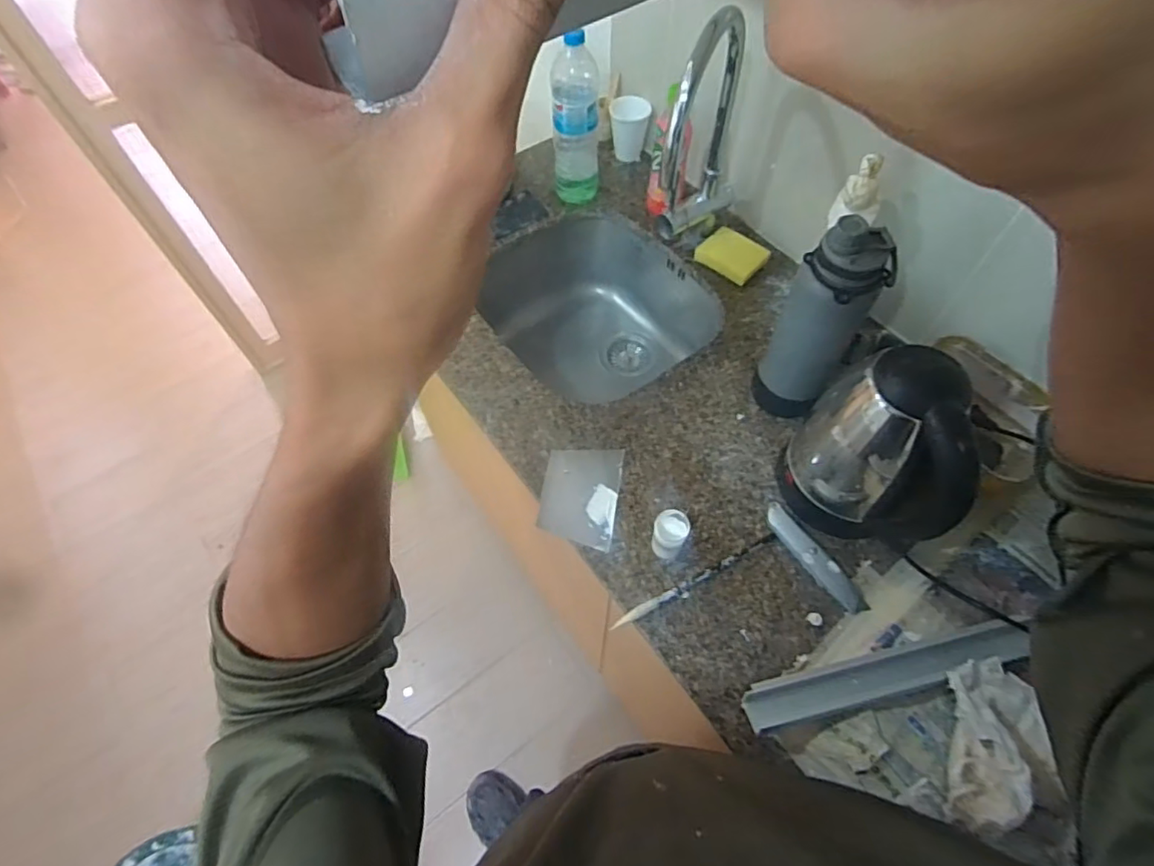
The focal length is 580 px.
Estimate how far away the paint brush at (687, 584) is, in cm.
70.0
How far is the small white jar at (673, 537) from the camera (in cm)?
71.0
